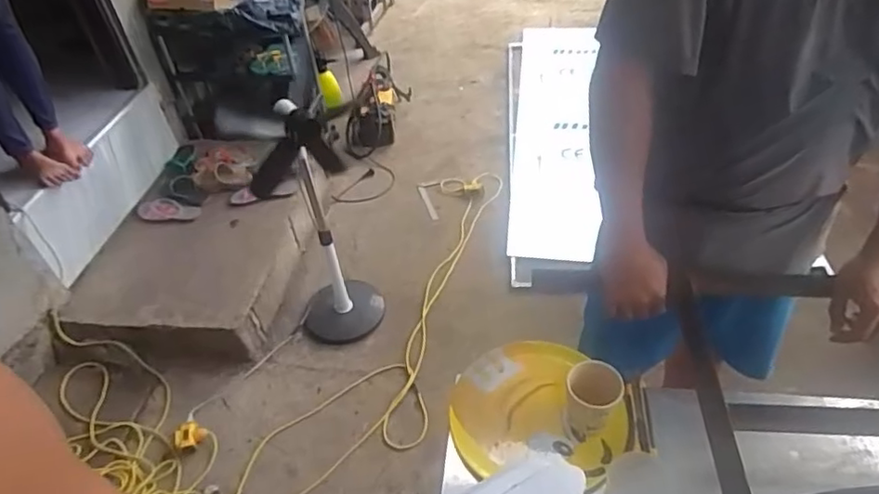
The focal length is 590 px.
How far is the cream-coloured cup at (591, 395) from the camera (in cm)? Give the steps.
Opposite edges: (583, 361), (583, 440)
Actual size: about 10.9 cm
Apparent size = 440 - 361 = 79 px
Depth = focal length * actual size / apparent size = 590 * 10.9 / 79 = 81.4 cm
